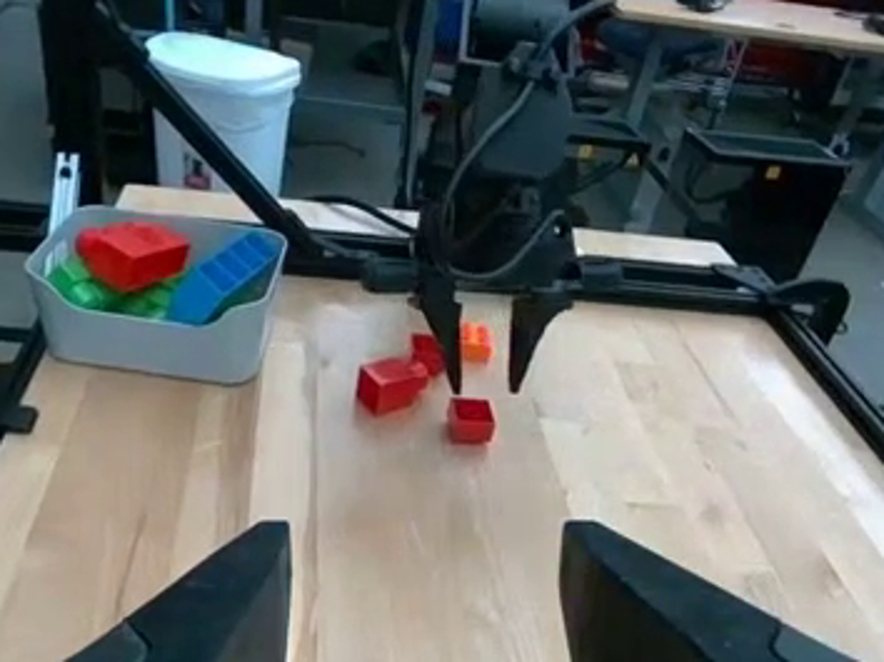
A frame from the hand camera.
If you stood in front of the camera, facing it, which way, left or right, would you turn your head to look straight at the red block @ (136,253)?
right
Which way would a fan aimed from the red block @ (136,253) at the small orange block @ (485,353) push the air, left or right as seen by the camera?
right
